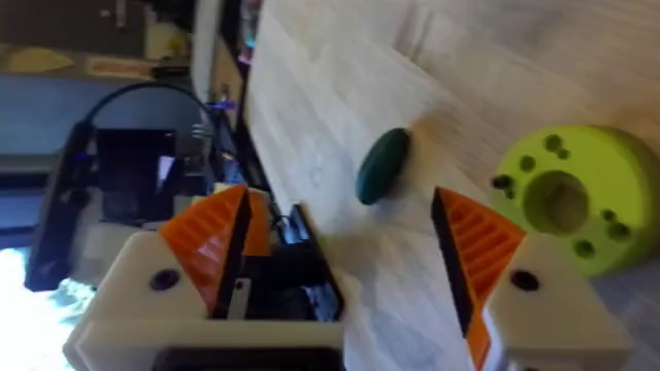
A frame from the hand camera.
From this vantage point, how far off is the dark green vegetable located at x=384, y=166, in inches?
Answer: Looks like 13.9 in.
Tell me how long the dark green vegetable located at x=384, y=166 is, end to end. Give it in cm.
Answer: Around 8.7 cm, longest side.
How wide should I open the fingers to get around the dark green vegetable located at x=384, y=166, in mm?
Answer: Just about 37 mm.
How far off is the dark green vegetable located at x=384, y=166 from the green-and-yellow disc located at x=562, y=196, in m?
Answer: Around 0.160 m.
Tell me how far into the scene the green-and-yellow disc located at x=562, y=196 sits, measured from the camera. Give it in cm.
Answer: Its depth is about 22.0 cm.
